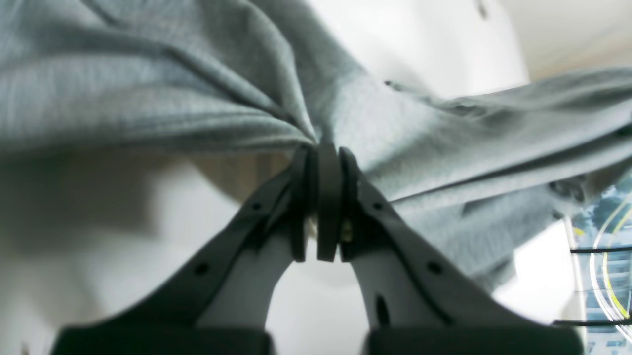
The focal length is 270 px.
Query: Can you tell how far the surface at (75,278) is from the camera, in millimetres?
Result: 106 millimetres
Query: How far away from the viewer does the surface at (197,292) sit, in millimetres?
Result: 54 millimetres
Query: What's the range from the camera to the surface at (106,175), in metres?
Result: 0.118 metres
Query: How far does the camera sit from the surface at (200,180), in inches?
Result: 5.5 inches
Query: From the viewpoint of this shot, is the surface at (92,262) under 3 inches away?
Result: nope
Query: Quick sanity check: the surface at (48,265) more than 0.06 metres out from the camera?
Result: yep
